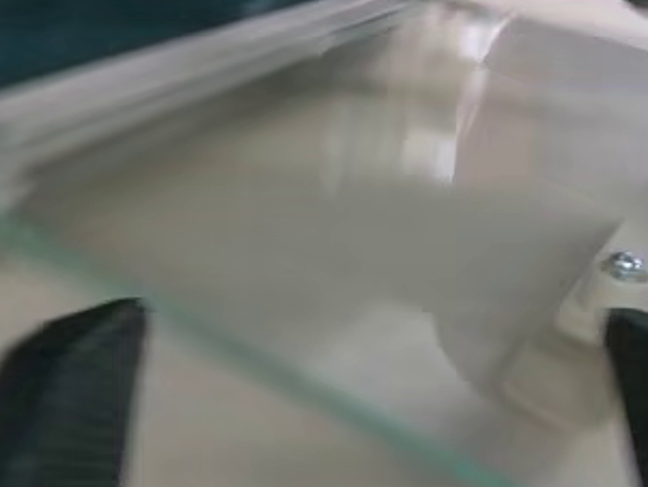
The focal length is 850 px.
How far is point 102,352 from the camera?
86mm

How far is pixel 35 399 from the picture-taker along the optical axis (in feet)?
0.236

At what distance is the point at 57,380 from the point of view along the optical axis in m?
0.075

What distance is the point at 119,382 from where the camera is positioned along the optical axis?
90 millimetres

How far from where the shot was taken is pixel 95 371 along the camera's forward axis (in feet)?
0.270
